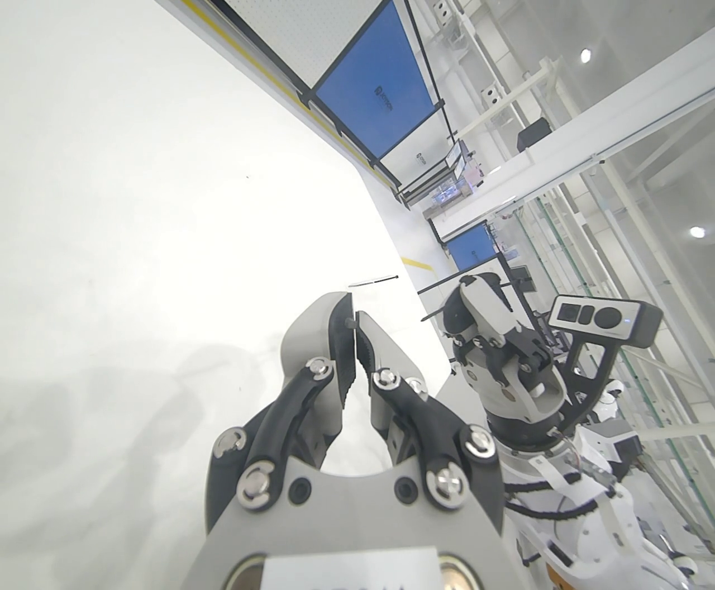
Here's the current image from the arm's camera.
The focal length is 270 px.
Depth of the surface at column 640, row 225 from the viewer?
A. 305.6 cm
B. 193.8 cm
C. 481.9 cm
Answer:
A. 305.6 cm
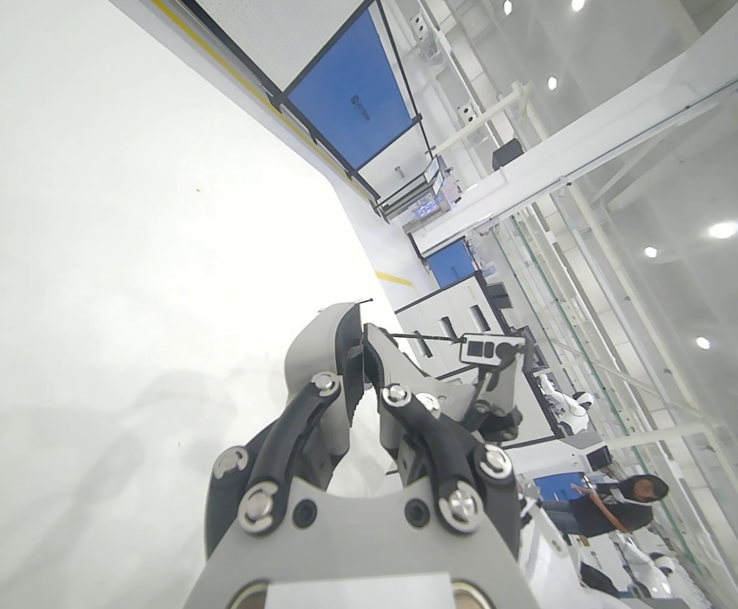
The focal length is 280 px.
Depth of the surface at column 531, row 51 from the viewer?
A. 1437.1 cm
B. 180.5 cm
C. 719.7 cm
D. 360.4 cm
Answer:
D. 360.4 cm
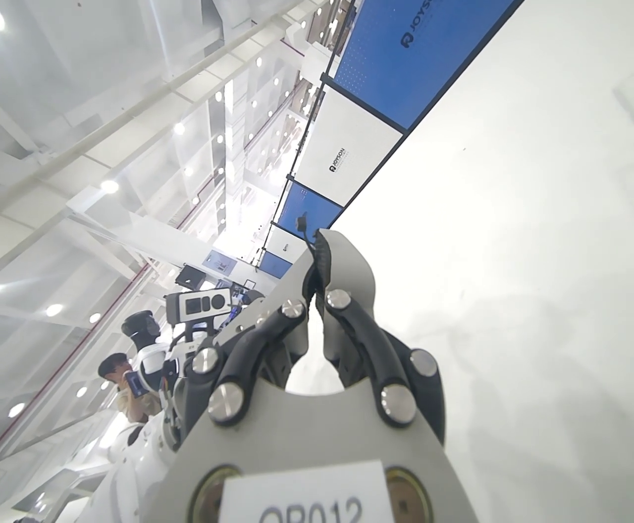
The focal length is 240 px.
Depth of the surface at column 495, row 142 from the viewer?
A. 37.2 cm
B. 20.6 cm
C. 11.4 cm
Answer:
B. 20.6 cm
